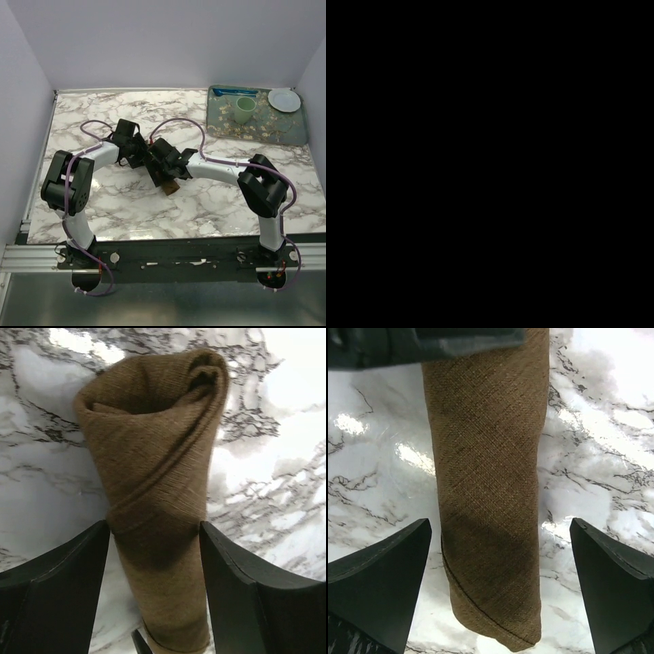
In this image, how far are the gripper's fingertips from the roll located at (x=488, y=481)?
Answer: approx 4 cm
